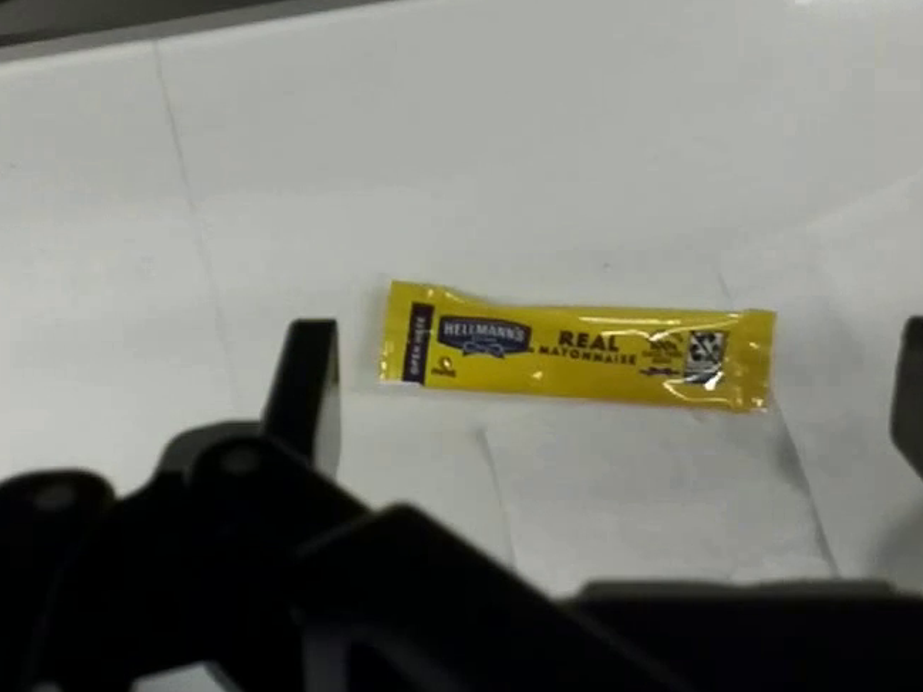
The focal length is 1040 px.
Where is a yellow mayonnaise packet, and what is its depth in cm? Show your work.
Position in the image: (580, 354)
Edges: (381, 332), (771, 363)
Size in pixels = sqrt((771 - 381)**2 + (363 - 332)**2) = 391 px
Physical size ~ 11.1 cm
Distance from the camera = focal length * physical size / size in pixels = 1040 * 11.1 / 391 = 29.5 cm
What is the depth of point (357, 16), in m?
0.264
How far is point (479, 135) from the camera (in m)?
0.275
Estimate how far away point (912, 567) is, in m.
0.321
